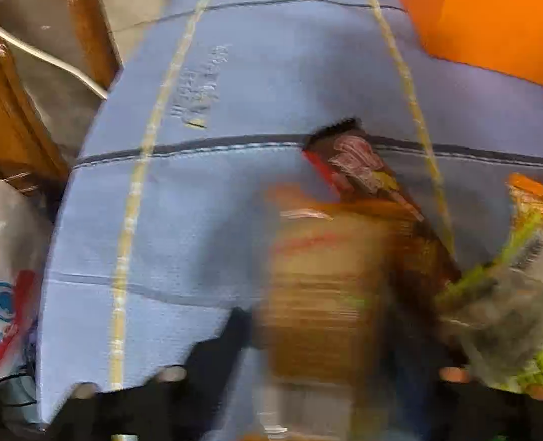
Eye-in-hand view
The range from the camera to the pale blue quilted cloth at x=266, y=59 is 7.6 in.
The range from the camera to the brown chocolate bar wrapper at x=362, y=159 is 5.4 in.
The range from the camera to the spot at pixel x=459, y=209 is 5.3 in.
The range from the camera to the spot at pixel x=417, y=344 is 3.1 in.
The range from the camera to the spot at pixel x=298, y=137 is 6.3 in.
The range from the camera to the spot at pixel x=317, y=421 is 3.2 in.
